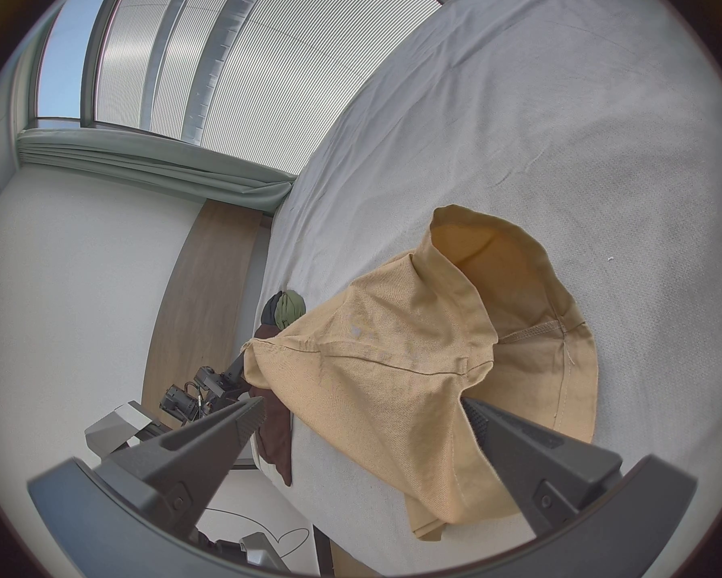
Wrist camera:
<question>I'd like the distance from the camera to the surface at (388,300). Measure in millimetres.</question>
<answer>The camera is 151 millimetres from the surface at (388,300).</answer>
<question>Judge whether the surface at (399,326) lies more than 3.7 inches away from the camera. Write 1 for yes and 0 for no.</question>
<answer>1</answer>
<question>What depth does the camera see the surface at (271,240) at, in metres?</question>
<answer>The camera is 1.148 metres from the surface at (271,240).</answer>
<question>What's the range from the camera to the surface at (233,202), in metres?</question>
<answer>Roughly 1.097 metres from the viewpoint.</answer>
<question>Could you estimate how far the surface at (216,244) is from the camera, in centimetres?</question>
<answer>It's roughly 104.3 centimetres from the lens.</answer>
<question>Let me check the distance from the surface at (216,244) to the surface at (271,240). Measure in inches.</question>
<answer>Somewhere around 12.7 inches.</answer>
